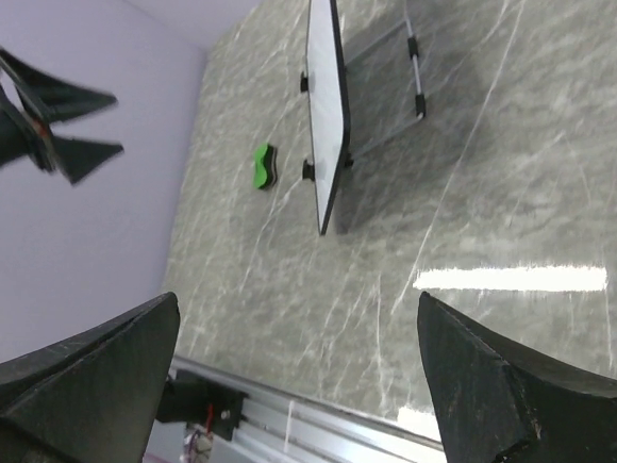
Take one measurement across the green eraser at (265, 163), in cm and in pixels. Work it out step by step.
Actual size ≈ 7.1 cm
Edges: (265, 144), (265, 188)
Apparent size = 188 - 144 = 44 px
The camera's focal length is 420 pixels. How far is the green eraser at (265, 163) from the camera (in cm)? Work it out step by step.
Distance = focal length × actual size / apparent size = 420 × 7.1 / 44 = 67.8 cm
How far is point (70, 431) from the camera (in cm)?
8.4
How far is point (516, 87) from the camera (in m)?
0.384
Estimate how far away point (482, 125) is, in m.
0.402
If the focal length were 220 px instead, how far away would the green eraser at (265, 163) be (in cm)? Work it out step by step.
Distance = focal length × actual size / apparent size = 220 × 7.1 / 44 = 35.5 cm
